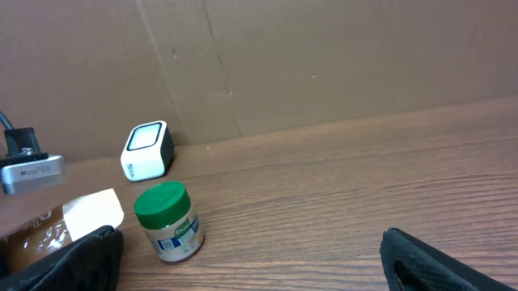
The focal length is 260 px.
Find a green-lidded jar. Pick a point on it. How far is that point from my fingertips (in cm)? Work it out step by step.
Where the fingertips would meet: at (256, 240), depth ≈ 9.5 cm
Green-lidded jar: at (163, 207), depth ≈ 30.6 cm
Ahead = object depth − fingertip depth = 30.6 − 9.5 = 21.1 cm
Right of the fingertips ≈ -10.9 cm
Down from the fingertips ≈ 3.9 cm
Straight-line distance = √(ahead² + right² + down²) = √(21.1² + (-10.9)² + 3.9²) = 24.1 cm
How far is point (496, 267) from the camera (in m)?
0.24
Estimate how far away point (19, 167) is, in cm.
21.2
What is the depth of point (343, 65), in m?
0.55
